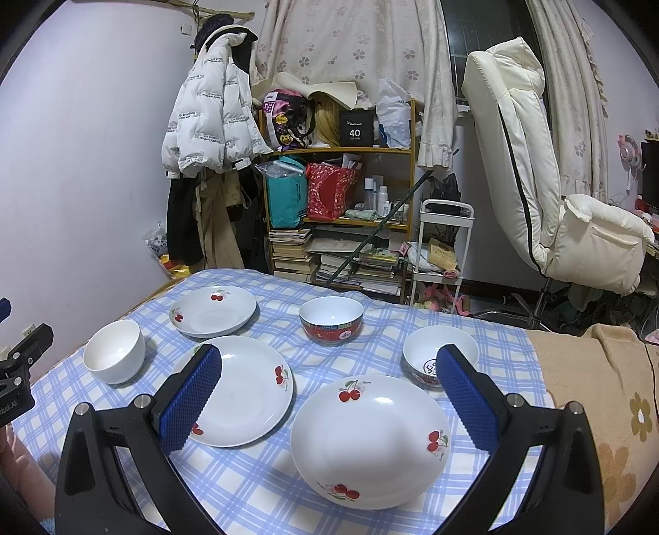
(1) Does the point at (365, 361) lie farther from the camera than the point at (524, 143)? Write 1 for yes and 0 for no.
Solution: 0
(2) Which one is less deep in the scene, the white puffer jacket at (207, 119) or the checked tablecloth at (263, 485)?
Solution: checked tablecloth
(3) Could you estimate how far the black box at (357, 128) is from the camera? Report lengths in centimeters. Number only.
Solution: 92.8
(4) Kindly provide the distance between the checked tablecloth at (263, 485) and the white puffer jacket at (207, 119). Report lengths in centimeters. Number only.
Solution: 107.6
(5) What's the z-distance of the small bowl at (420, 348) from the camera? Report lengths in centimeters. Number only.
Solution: 36.9
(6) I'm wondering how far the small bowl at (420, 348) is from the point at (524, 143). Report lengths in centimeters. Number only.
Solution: 61.0
